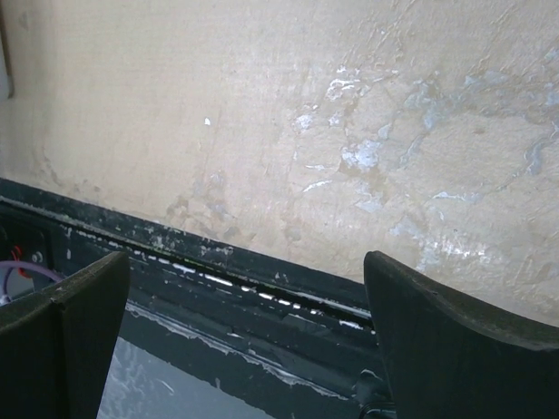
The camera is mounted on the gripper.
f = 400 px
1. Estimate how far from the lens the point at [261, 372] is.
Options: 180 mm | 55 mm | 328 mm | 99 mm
328 mm
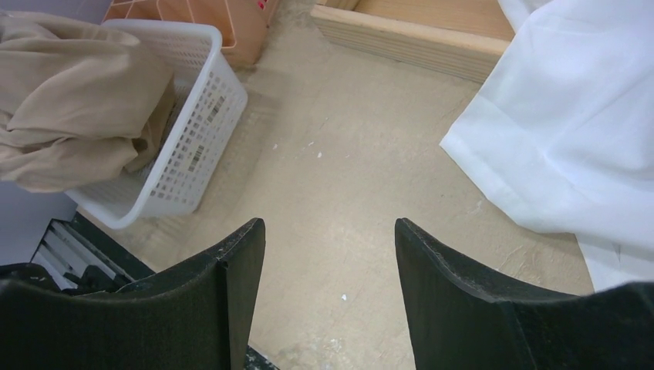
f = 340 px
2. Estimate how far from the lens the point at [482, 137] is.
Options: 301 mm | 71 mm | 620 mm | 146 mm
301 mm
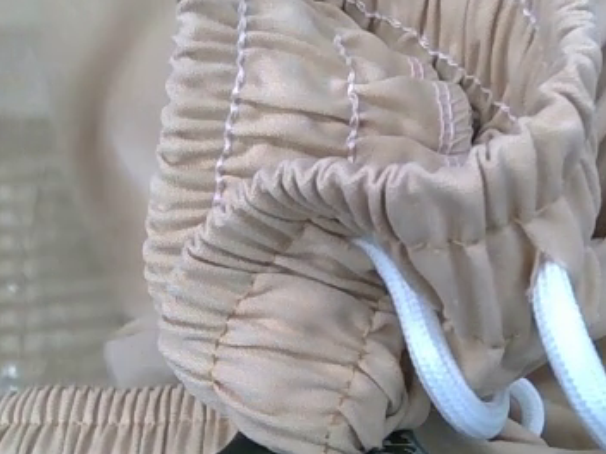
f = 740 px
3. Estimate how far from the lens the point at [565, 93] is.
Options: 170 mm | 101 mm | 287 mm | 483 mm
101 mm
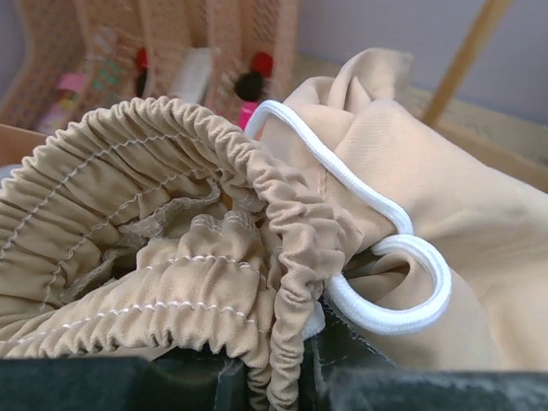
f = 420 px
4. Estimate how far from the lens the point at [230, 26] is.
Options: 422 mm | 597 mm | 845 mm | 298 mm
597 mm
